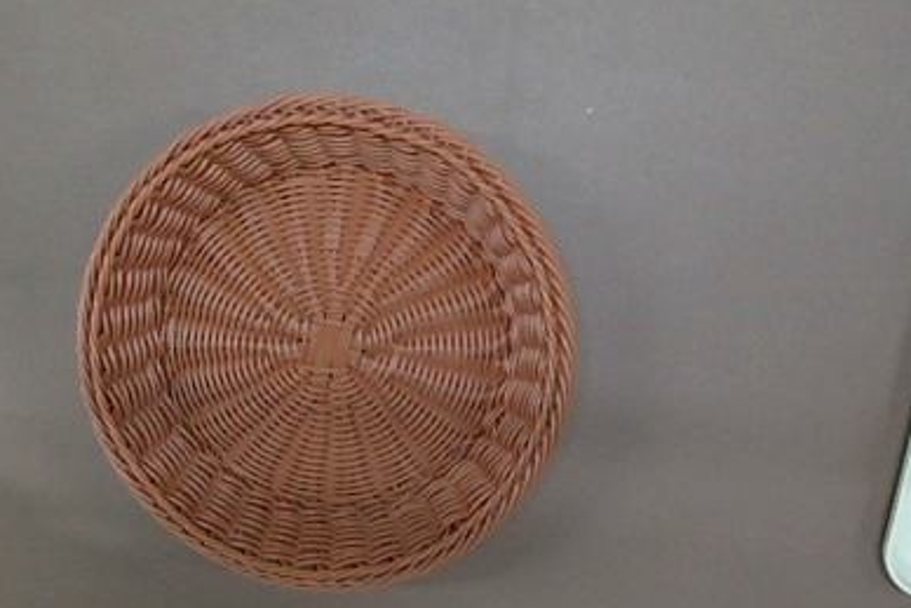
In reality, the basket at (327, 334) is 29 centimeters wide.
